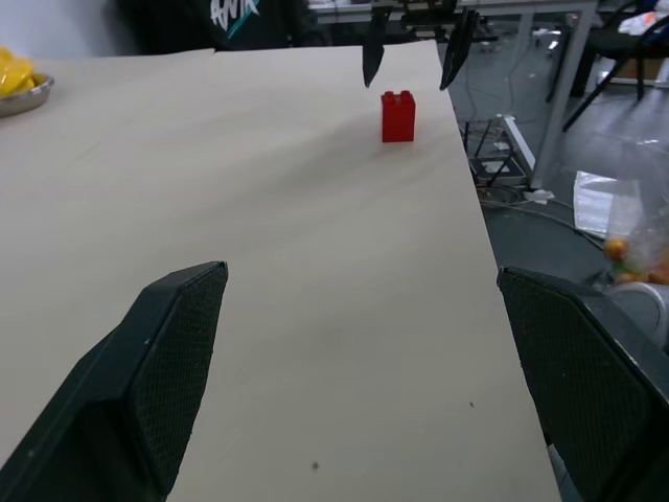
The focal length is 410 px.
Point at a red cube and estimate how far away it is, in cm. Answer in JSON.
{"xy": [398, 107], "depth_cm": 37.0}
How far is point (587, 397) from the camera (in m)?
0.07
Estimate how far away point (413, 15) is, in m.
0.33
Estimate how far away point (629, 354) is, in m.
0.06
